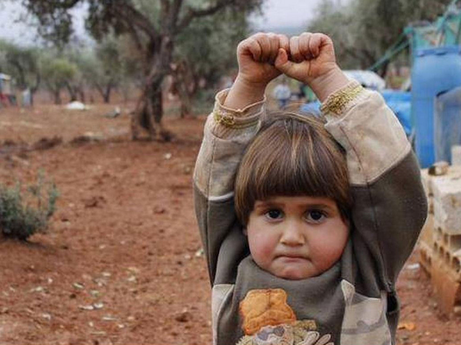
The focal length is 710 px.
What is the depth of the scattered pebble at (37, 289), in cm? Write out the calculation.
Edge pixels: (30, 290), (44, 289)
True size ≈ 9.3 cm
Size in pixels = sqrt((44 - 30)^2 + (290 - 289)^2) = 14 px
Distance = focal length * true size / size in pixels = 710 * 9.3 / 14 = 471.6 cm
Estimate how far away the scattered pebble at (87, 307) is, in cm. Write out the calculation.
Edge pixels: (78, 307), (93, 307)
True size ≈ 9.5 cm
Size in pixels = 93 - 78 = 15 px
Distance = focal length * true size / size in pixels = 710 * 9.5 / 15 = 449.7 cm
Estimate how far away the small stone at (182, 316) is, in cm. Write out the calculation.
Edge pixels: (174, 317), (191, 317)
True size ≈ 10.1 cm
Size in pixels = 191 - 174 = 17 px
Distance = focal length * true size / size in pixels = 710 * 10.1 / 17 = 421.8 cm
